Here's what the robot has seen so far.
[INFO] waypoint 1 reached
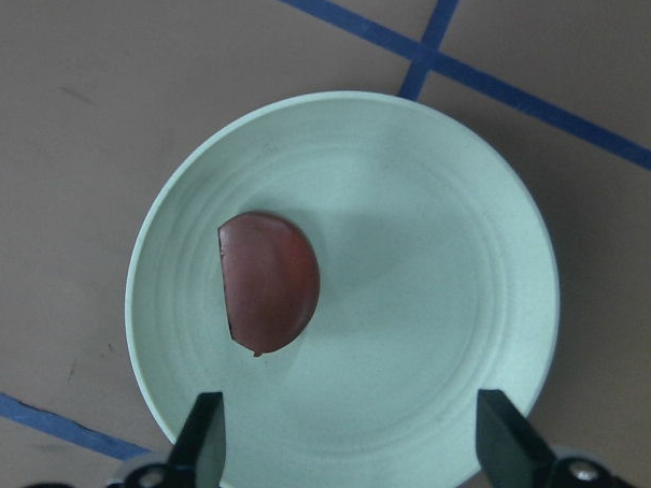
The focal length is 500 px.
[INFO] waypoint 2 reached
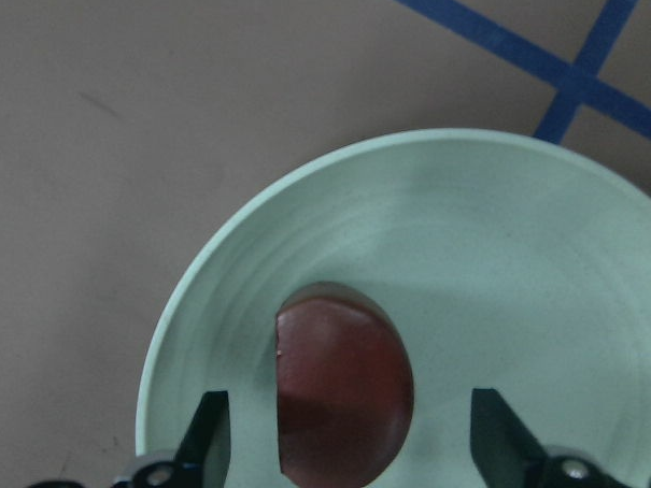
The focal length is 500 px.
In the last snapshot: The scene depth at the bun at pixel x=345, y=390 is 6.0 inches.
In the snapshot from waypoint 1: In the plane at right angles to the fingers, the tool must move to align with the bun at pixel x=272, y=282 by 1.1 inches to the left and 1.1 inches up.
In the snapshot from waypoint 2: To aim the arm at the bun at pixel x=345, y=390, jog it 0.0 inches to the left and 0.4 inches up.
